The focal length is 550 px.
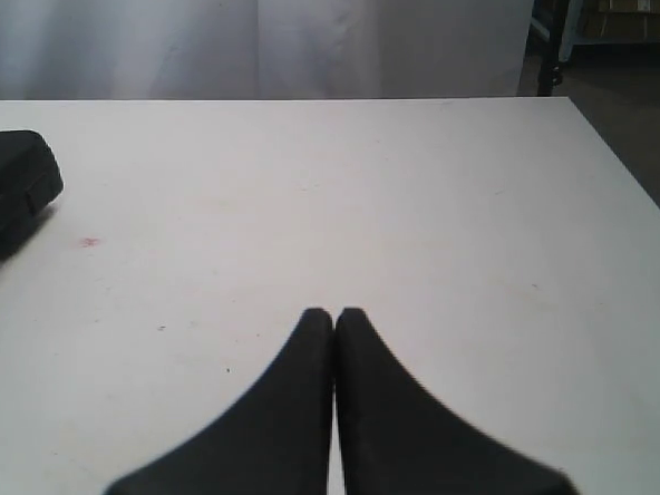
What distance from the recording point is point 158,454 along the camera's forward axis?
29.4cm

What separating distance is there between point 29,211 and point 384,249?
0.271 m

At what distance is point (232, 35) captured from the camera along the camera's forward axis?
2.561 ft

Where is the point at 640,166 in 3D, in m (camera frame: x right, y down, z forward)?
(1.038, -0.271, 1.855)

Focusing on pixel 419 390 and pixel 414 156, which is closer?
pixel 419 390

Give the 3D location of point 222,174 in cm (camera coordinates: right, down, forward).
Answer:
(-10.3, -7.0, 52.1)

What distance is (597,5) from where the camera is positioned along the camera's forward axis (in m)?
2.459

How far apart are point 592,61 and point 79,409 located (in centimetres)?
289.5

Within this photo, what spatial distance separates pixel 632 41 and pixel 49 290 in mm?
2883

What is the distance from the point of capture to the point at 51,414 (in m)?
0.314

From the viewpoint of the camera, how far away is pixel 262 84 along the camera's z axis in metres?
0.813

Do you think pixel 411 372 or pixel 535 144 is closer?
pixel 411 372

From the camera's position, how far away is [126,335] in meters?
0.361

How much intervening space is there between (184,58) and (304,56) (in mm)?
181

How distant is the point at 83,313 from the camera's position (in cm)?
37.7

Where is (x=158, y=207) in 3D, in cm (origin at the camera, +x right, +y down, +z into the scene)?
(-14.9, -3.5, 47.7)

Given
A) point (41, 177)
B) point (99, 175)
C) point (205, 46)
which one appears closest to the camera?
point (41, 177)

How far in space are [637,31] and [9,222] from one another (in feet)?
9.410

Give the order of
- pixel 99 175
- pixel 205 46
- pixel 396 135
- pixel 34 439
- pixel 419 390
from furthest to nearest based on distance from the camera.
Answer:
pixel 205 46 → pixel 396 135 → pixel 99 175 → pixel 34 439 → pixel 419 390

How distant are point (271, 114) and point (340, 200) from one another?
7.81 inches

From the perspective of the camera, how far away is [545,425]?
1.001 ft

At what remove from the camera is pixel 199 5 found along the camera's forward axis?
29.97 inches

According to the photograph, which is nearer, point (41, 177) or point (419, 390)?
point (419, 390)
